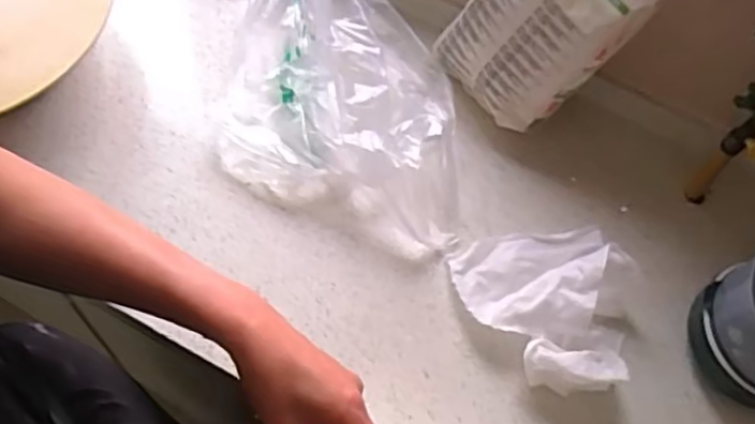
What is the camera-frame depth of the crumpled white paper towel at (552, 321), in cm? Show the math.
Edge pixels: (447, 271), (635, 271)
Physical size across the line of sight ≈ 20.0 cm
Size in the image = 635 - 447 = 188 px
Focal length ≈ 690 px
Depth = focal length · physical size / size in the image = 690 · 20.0 / 188 = 73.4 cm
